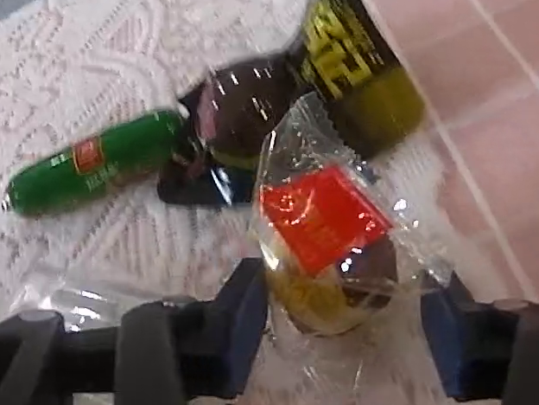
Prompt: If this image were rotated a full 360 degrees, on which side of the yellow-black packet near column 357, row 67 would the dark wrapped snack be, left or right?
Response: Left.

Prompt: From the camera's viewpoint, should the yellow-black packet near column 357, row 67 be moved right or left to close the sideways gap to the dark wrapped snack?
Response: Left.

